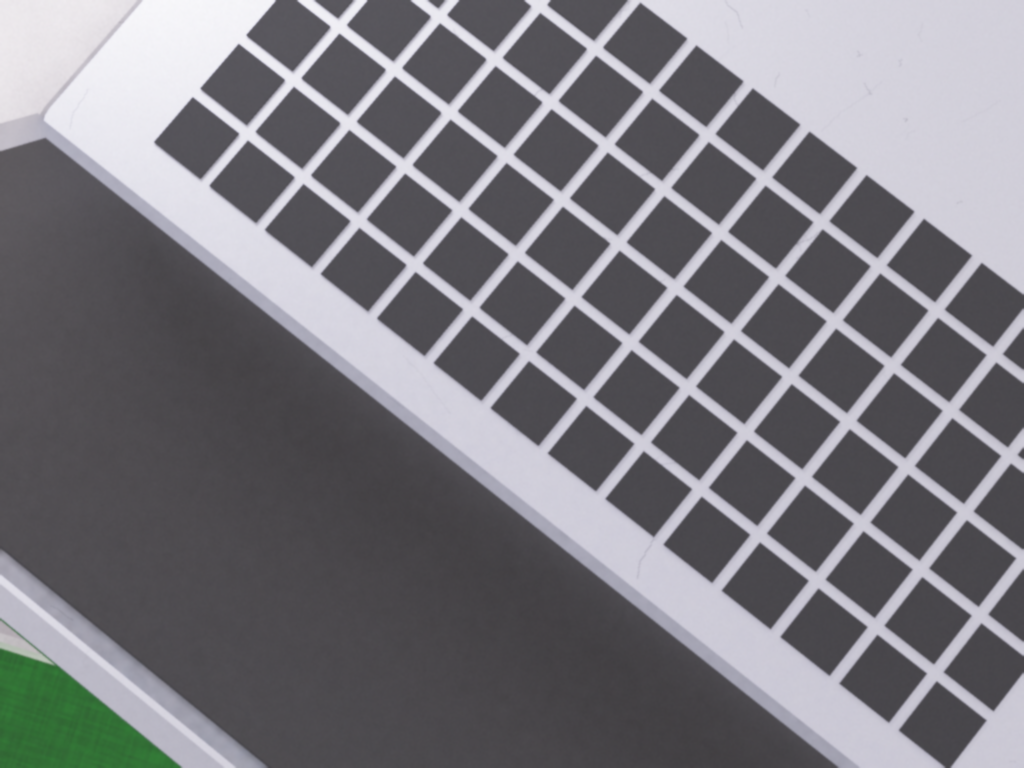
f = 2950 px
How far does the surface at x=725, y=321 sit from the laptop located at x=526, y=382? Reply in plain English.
It comes to 5.5 cm.
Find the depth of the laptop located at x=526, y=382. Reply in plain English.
It's 76.5 cm away.
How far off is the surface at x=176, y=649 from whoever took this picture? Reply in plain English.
That's 59.9 cm.
